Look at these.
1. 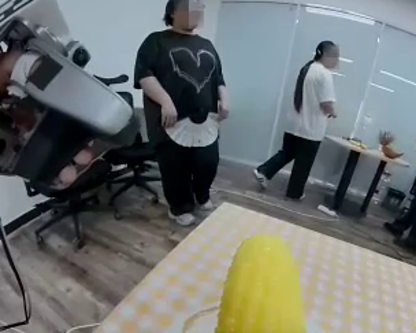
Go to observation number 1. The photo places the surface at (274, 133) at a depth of 2.9 m.
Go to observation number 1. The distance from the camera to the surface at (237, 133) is 3.2 m.
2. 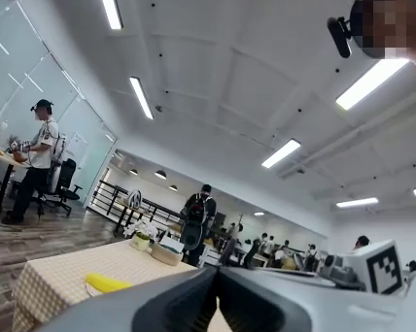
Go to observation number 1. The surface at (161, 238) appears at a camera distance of 1.4 m.
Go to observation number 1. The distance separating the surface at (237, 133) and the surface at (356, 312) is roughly 3.1 m.
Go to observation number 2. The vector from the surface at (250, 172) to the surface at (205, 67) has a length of 3.1 m.
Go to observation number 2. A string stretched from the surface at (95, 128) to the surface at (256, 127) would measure 4.0 m.
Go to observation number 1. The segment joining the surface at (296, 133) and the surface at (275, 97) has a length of 1.1 m.
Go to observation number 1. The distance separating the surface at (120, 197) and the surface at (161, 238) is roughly 0.8 m.
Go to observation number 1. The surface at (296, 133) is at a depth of 1.9 m.
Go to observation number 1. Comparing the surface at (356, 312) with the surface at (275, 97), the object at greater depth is the surface at (275, 97).
